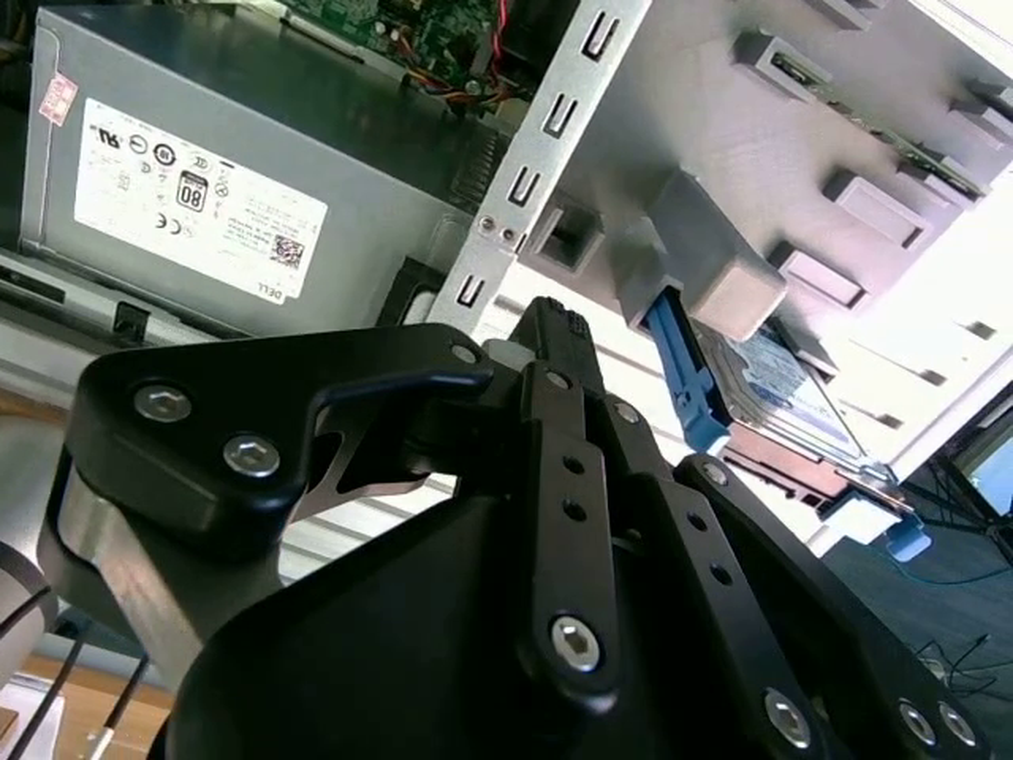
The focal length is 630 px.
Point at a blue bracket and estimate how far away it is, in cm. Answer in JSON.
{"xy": [701, 412], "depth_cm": 25.1}
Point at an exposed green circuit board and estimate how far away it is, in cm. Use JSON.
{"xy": [448, 32], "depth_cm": 29.9}
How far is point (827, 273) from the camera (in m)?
0.361
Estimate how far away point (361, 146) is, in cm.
20.8
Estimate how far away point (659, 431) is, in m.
0.442
